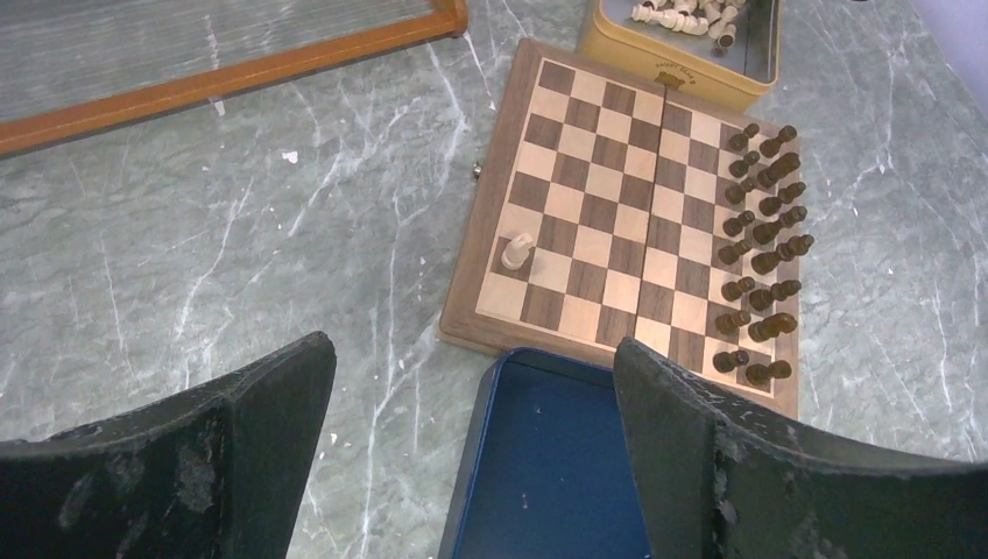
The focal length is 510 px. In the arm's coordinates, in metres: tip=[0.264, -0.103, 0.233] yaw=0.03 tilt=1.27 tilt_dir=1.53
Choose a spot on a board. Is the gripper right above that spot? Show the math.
Board: pixel (605, 179)
Going straight down, the gripper lands at: (419, 420)
Gap right in the image ≈ 0.141 m
Gap up in the image ≈ 0.198 m
Image right, in the arm's axes = (cos(yaw), sin(yaw)) = (cos(0.03), sin(0.03)) = (1.000, 0.030)
Image up, in the arm's axes = (-sin(yaw), cos(yaw)) = (-0.030, 1.000)
Move = gap right · image right + gap up · image up = 0.141 · (1.000, 0.030) + 0.198 · (-0.030, 1.000) = (0.135, 0.202) m
Target = tip + move = (0.264, -0.103) + (0.135, 0.202) = (0.399, 0.099) m
Distance to move = √(0.135² + 0.202²) = 0.243 m
Lined up (within 0.02 m)? 0.243 ≥ 0.02, so no
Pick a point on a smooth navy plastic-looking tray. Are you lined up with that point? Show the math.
Smooth navy plastic-looking tray: pixel (543, 506)
Going straight down, the gripper lands at: (419, 420)
Gap right in the image ≈ 0.089 m
Gap up in the image ≈ -0.056 m
Image right, in the arm's axes = (cos(yaw), sin(yaw)) = (cos(0.03), sin(0.03)) = (1.000, 0.030)
Image up, in the arm's axes = (-sin(yaw), cos(yaw)) = (-0.030, 1.000)
Move = gap right · image right + gap up · image up = 0.089 · (1.000, 0.030) + (-0.056) · (-0.030, 1.000) = (0.091, -0.053) m
Target = tip + move = (0.264, -0.103) + (0.091, -0.053) = (0.355, -0.156) m
Distance to move = √(0.091² + (-0.053)²) = 0.105 m
Lined up (within 0.02 m)? 0.105 ≥ 0.02, so no
